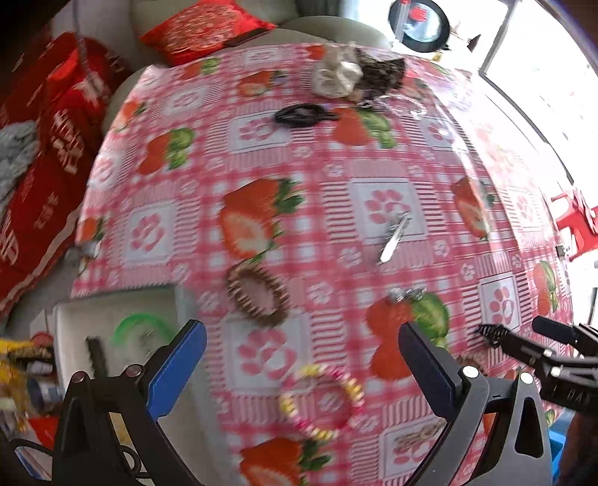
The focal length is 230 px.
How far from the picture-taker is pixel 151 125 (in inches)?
10.36

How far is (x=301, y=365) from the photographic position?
0.567 feet

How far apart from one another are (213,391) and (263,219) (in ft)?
0.534

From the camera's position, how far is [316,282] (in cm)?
19.3

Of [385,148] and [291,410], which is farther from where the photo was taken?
[385,148]

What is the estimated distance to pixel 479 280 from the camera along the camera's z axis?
19.1 cm

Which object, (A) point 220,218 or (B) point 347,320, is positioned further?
(A) point 220,218

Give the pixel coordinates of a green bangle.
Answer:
(142,329)

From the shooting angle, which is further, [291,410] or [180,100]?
[180,100]

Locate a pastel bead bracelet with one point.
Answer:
(321, 400)

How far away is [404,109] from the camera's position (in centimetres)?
26.4

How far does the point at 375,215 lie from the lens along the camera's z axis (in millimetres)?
211

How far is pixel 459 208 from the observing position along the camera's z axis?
0.706 feet

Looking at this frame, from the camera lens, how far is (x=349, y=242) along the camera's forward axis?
0.203 metres

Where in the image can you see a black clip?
(95, 354)

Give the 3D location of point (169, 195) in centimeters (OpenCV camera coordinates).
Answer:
(-14.7, -6.7, 22.1)

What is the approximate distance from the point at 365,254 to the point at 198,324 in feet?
0.494

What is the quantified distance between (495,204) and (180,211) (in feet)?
1.246

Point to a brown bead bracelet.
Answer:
(258, 295)

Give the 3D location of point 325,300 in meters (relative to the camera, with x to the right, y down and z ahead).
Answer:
(0.020, 0.037, 0.188)

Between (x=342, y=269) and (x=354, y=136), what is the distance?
16.2 cm

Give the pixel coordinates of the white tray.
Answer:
(75, 318)
